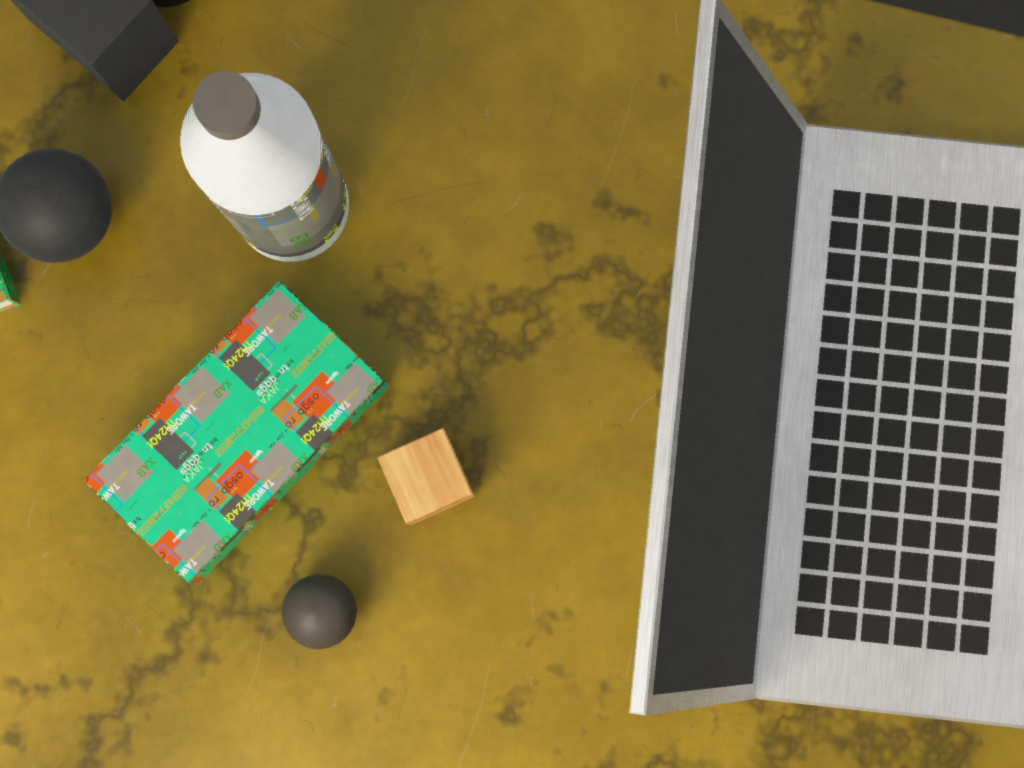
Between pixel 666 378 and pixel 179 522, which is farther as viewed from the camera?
pixel 179 522

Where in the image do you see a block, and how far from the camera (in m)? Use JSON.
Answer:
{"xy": [425, 477], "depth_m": 0.899}

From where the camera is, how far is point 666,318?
37.37 inches

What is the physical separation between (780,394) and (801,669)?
15.9cm

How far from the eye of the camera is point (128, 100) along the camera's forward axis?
3.174 ft

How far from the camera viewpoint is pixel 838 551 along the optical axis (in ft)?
3.017

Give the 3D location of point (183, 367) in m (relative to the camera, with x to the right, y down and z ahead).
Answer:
(-0.196, -0.010, 0.948)

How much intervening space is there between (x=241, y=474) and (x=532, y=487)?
0.170 m

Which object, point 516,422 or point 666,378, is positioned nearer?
point 666,378

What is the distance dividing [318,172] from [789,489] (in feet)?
1.076

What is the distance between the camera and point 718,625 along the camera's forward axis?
82.7 cm

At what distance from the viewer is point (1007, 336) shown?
0.933 meters

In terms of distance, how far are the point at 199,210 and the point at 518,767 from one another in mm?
382

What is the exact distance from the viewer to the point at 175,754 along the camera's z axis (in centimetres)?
92.3

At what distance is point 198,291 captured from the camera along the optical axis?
954 millimetres

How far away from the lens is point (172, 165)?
37.90 inches

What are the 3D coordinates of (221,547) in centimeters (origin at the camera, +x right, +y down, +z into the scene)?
(-16.5, 9.3, 90.1)

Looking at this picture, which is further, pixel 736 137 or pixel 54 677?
pixel 54 677
